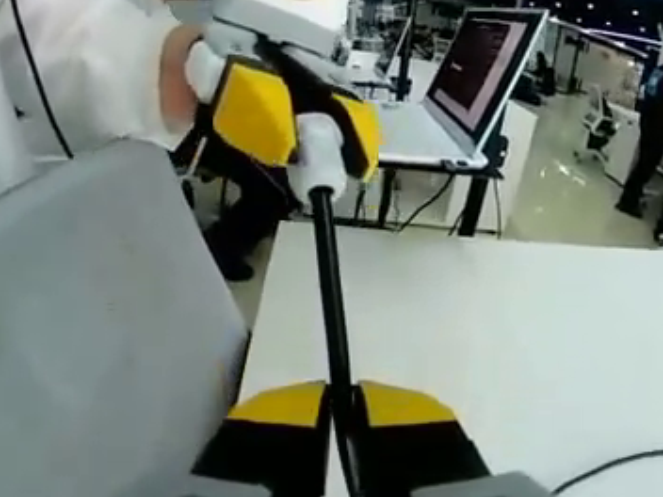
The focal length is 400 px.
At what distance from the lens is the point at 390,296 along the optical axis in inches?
19.81

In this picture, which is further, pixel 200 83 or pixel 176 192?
pixel 176 192

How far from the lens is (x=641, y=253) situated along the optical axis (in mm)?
651

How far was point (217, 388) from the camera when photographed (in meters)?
0.358

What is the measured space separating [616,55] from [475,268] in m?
5.499

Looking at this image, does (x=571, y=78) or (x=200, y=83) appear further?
(x=571, y=78)

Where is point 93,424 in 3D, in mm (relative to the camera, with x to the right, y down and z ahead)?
(-164, 126, 219)

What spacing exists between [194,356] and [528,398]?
339 mm

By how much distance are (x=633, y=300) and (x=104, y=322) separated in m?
0.714

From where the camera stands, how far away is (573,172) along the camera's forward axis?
136.80 inches

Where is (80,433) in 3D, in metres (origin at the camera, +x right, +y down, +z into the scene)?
(-0.168, 0.129, 0.206)

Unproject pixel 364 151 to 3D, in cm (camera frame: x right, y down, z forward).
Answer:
(1.1, -3.4, 13.4)

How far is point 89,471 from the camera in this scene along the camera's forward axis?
0.664 feet

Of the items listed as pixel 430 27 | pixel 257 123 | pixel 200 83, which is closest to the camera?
pixel 257 123

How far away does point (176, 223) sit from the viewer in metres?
0.338

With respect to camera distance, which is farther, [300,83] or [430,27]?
[430,27]

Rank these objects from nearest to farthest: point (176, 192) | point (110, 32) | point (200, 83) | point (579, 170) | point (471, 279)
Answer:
point (200, 83), point (110, 32), point (176, 192), point (471, 279), point (579, 170)

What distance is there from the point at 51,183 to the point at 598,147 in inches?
187.01

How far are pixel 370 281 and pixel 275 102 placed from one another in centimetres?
41.3

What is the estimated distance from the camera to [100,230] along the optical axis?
0.254 meters

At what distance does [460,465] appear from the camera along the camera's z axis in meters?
0.067

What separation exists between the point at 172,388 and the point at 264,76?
10.61 inches

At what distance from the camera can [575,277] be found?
1.855 feet
